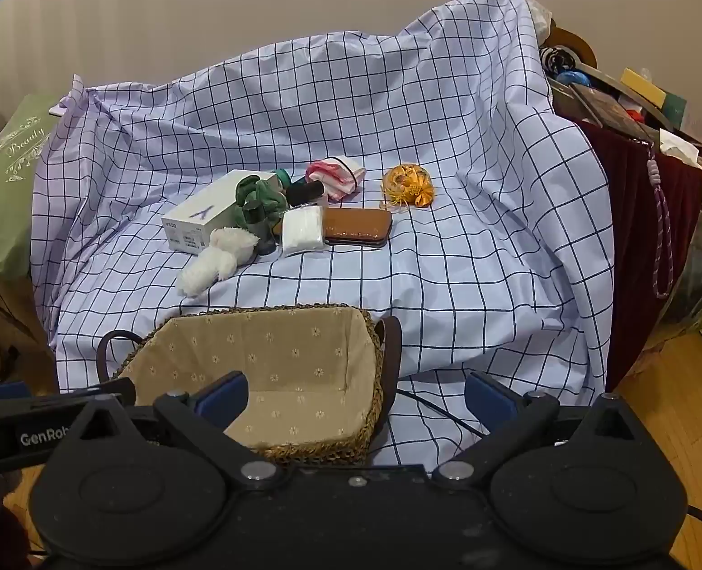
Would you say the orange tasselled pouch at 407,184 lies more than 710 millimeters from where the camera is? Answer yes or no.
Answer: no
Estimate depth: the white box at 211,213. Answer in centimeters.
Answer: 42.2 centimeters
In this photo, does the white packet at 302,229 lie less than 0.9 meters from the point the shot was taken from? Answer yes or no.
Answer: yes
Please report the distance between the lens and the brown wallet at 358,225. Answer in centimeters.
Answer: 43.4 centimeters
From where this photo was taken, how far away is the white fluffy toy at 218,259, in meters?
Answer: 0.384 meters
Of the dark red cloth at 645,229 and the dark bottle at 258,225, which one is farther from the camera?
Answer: the dark bottle
